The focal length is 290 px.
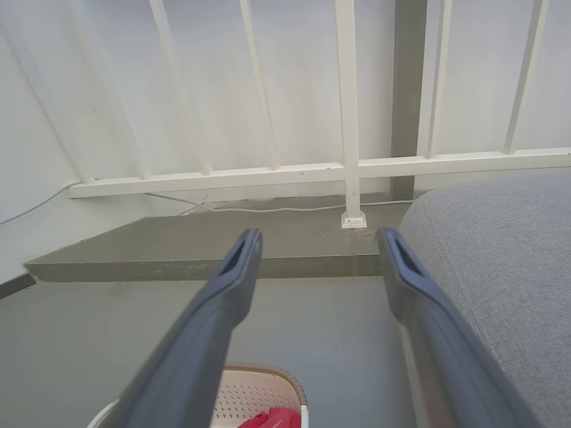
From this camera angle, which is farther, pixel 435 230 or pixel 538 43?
pixel 538 43

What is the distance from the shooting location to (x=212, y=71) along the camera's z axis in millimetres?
891

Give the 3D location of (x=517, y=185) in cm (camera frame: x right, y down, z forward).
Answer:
(31.9, -4.0, 37.1)

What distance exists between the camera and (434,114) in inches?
24.87

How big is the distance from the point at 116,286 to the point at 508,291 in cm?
93.4

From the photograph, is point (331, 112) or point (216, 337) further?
point (331, 112)

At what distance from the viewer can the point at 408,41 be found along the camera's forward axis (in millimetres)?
710

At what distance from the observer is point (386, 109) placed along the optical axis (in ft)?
2.818

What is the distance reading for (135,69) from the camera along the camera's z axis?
2.907ft

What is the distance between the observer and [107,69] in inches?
28.72

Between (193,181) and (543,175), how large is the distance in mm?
756

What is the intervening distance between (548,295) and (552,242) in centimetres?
7.2

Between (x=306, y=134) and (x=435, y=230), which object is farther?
(x=306, y=134)

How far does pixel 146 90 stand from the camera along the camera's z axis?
0.920 m

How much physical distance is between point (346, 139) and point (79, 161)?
747 mm

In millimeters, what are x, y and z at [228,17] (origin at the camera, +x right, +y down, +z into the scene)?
(-157, -543, 806)

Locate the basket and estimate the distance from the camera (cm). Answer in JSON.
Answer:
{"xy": [259, 390], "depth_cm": 44.8}

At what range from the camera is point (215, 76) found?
896mm
